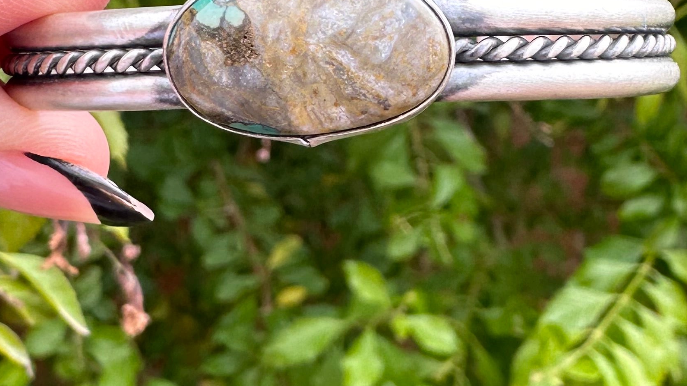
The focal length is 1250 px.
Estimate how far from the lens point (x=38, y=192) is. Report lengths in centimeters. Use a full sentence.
The camera sees point (x=38, y=192) at a depth of 13.3 centimeters.
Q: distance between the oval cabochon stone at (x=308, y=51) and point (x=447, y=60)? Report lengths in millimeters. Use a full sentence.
The oval cabochon stone at (x=308, y=51) and point (x=447, y=60) are 13 millimeters apart.
